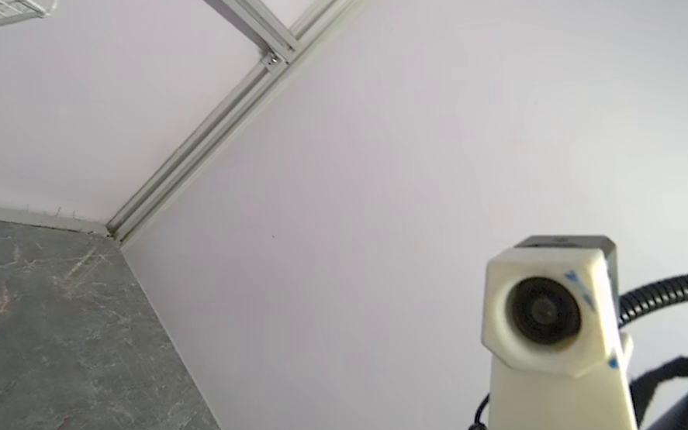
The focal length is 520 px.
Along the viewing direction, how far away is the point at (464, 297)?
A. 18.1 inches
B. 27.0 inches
B
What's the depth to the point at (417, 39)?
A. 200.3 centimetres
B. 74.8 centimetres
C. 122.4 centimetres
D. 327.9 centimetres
B
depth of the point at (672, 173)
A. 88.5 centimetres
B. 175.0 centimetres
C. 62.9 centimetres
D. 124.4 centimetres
C
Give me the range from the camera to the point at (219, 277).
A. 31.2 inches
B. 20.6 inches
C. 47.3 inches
A
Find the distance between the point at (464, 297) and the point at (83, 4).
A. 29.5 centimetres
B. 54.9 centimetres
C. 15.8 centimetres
B
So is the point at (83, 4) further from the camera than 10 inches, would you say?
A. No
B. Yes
B
